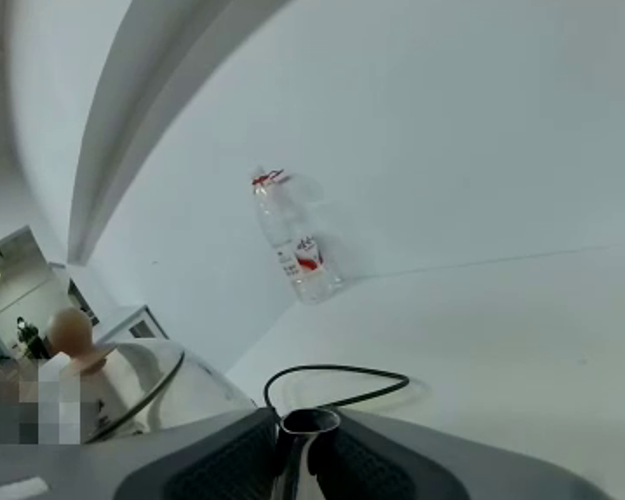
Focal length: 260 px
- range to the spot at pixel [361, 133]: 0.429 m.
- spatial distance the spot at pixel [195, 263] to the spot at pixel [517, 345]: 0.938 m.
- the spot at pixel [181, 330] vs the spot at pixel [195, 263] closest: The spot at pixel [195, 263].
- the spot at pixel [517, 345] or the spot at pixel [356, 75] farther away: The spot at pixel [356, 75].
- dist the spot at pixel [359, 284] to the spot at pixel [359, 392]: 0.283 m.
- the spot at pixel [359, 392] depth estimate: 0.284 m.
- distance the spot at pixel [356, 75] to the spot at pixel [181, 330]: 1.469 m.
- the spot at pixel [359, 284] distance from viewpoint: 0.546 m.
